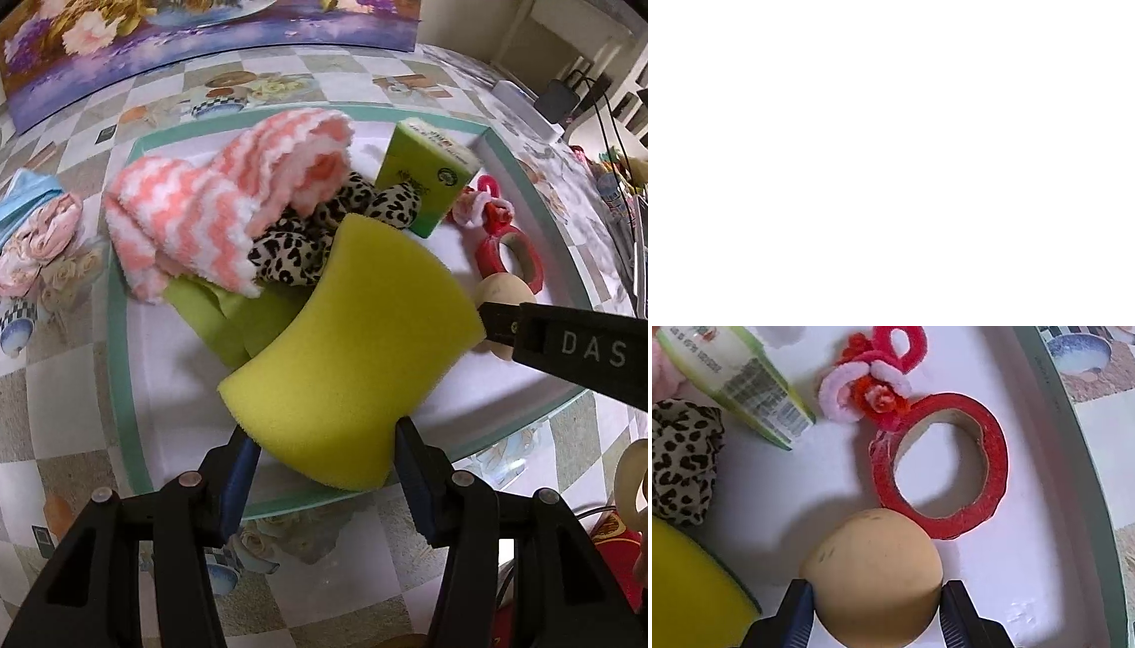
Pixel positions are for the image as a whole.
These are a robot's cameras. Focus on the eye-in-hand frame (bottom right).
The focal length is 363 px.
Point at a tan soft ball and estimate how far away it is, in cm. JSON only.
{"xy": [874, 578], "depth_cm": 11.5}
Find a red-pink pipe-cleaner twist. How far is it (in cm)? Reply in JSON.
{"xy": [871, 379], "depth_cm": 12.4}
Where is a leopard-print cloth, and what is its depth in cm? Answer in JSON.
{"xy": [671, 456], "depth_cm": 12.2}
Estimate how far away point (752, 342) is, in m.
0.100
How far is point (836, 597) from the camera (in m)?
0.115
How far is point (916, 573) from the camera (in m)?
0.115
